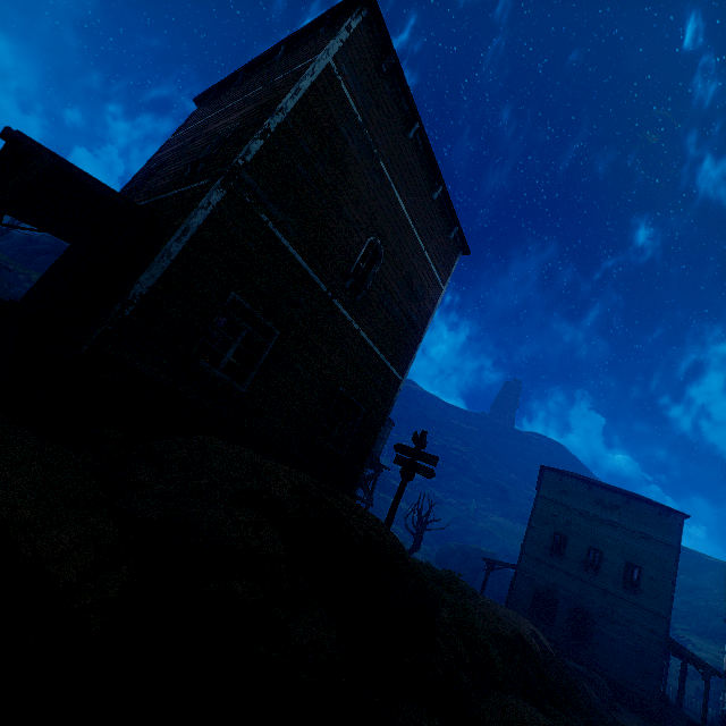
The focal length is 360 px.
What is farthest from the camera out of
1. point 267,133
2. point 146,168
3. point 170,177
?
point 146,168

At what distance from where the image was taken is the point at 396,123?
10.2 metres

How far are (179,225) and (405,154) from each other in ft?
23.6

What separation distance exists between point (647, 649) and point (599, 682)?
14.5ft

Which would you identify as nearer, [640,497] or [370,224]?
[370,224]

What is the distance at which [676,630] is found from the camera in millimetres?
48531

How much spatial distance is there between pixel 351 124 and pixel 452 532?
280 feet

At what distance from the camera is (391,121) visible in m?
10.0

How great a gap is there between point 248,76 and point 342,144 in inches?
225

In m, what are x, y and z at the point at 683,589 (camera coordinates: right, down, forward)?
(52.47, 37.06, 59.44)

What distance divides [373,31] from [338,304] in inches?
268

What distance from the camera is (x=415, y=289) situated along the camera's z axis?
40.1ft

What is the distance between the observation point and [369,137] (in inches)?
371

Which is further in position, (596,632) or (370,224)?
(596,632)

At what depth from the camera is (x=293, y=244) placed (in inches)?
318

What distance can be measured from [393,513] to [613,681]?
72.4 feet

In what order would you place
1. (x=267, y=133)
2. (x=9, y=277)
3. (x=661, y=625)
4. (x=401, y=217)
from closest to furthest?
(x=267, y=133), (x=401, y=217), (x=661, y=625), (x=9, y=277)

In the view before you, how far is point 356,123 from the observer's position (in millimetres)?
9023

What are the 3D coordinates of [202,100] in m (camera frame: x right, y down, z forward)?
(-5.98, -9.78, 13.52)

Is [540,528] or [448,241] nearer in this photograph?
[448,241]

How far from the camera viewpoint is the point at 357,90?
8.90 m

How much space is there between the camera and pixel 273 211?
7582 mm

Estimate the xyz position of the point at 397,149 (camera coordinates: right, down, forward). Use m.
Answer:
(0.99, -6.13, 10.40)
